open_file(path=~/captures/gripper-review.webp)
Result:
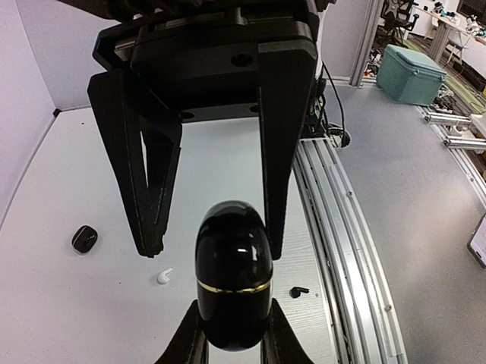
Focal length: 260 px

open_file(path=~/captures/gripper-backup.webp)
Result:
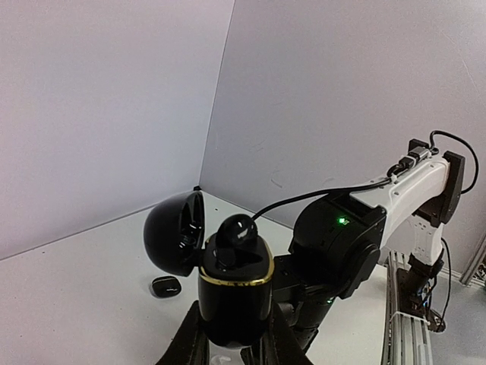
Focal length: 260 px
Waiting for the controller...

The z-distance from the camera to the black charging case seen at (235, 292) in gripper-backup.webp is 7 cm.
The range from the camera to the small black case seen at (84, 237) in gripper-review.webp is 42 cm.
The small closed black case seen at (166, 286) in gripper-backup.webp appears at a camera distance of 44 cm.
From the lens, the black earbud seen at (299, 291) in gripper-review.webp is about 39 cm away.
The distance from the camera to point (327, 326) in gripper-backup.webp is 43 cm.
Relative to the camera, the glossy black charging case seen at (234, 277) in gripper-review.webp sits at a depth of 6 cm.
